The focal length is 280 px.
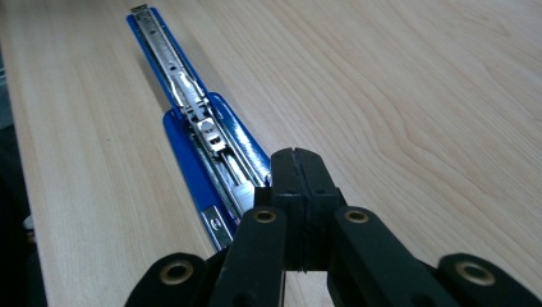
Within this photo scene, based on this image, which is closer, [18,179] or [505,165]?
[505,165]

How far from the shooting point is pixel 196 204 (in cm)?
17.2

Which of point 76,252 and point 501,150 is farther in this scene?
point 501,150

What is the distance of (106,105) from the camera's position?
0.221 m

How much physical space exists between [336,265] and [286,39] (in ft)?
0.746

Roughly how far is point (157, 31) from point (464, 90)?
246mm

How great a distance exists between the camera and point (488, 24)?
0.858ft

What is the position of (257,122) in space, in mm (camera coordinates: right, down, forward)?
(-10, -24, 212)

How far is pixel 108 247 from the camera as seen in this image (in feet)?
0.554

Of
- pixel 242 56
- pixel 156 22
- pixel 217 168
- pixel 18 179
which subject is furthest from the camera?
pixel 18 179

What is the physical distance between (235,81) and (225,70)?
0.015 m

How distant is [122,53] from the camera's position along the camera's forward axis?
24.9 centimetres

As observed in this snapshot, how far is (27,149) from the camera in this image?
0.203m

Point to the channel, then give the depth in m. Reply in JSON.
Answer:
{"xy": [193, 104], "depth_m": 0.180}

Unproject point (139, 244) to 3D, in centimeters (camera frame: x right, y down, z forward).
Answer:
(-8.0, 5.6, 17.0)

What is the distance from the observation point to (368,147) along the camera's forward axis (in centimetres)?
20.0

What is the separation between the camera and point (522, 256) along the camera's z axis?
6.45 inches

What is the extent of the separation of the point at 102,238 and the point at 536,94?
13.26 inches
